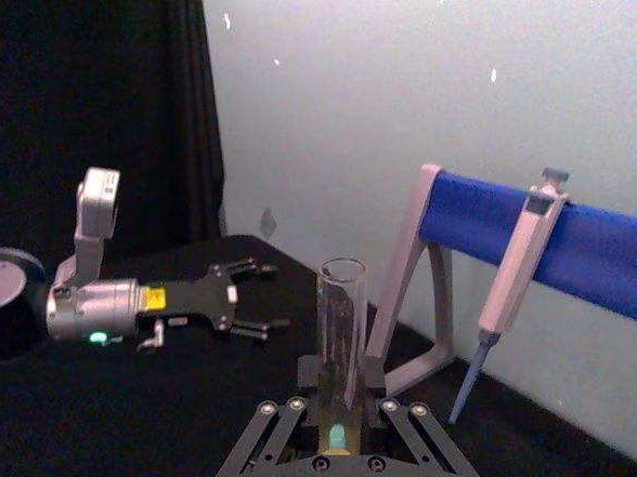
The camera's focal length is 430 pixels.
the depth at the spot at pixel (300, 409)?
About 133 mm from the camera.
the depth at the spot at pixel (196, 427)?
About 447 mm from the camera.
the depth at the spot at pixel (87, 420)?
About 451 mm from the camera.
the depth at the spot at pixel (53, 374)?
About 515 mm from the camera.
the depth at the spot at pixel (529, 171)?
About 452 mm from the camera.
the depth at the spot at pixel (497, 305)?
About 336 mm from the camera.
